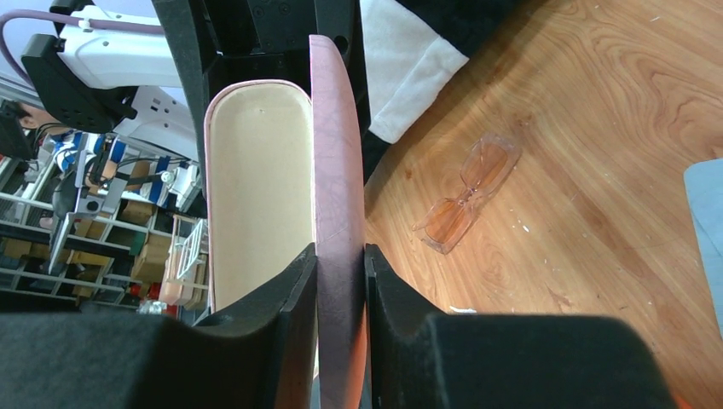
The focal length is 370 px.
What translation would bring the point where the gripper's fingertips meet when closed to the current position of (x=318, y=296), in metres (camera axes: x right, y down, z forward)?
(-0.007, 0.011, -0.029)

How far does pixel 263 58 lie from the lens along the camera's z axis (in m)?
0.223

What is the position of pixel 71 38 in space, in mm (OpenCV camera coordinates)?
(-258, -147, 327)

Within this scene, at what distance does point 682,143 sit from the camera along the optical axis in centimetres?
28.2

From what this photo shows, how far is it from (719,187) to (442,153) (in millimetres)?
274

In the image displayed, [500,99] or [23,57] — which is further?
[500,99]

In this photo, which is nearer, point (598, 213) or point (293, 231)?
point (293, 231)

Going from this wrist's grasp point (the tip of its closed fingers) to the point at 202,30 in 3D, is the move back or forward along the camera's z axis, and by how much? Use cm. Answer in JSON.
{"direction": "forward", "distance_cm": 4.8}

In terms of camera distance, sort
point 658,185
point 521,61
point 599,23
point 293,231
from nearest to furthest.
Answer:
point 293,231 → point 658,185 → point 599,23 → point 521,61

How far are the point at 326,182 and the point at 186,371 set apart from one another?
0.292ft

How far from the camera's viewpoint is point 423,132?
1.729 ft

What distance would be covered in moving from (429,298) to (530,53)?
0.308m

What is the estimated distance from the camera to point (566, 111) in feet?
1.200

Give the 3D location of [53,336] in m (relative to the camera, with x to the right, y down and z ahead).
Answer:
(-0.027, 0.012, 0.032)

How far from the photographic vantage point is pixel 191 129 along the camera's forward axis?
1.562ft

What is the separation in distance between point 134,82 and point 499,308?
0.421 m

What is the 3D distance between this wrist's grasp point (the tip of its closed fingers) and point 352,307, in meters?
0.032

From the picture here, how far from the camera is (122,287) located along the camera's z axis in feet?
12.703

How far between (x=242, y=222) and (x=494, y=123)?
346mm

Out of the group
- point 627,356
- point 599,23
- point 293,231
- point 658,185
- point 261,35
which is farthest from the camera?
point 599,23

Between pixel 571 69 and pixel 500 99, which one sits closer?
pixel 571 69

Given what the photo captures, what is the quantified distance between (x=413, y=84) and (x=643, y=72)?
22.5cm

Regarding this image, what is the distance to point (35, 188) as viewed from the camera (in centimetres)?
347.1

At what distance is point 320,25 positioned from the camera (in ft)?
0.618

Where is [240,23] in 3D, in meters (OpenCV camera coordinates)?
(-0.070, -0.106, 0.216)

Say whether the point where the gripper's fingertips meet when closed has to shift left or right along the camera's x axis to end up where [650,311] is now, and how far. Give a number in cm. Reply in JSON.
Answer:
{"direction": "right", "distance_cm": 21.9}

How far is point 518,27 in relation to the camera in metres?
0.449
